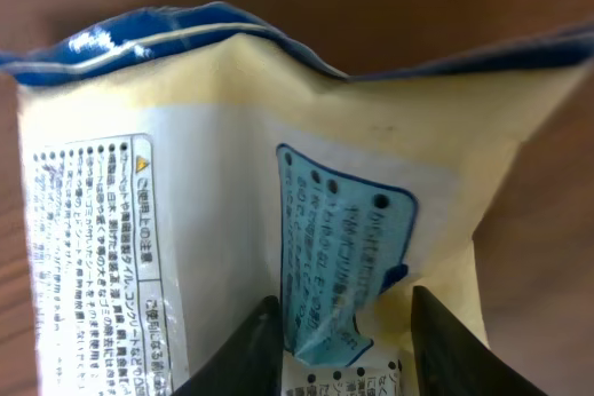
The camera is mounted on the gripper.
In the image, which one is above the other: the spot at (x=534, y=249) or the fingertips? the spot at (x=534, y=249)
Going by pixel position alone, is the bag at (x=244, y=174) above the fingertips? yes
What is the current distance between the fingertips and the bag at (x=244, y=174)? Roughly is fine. 2in
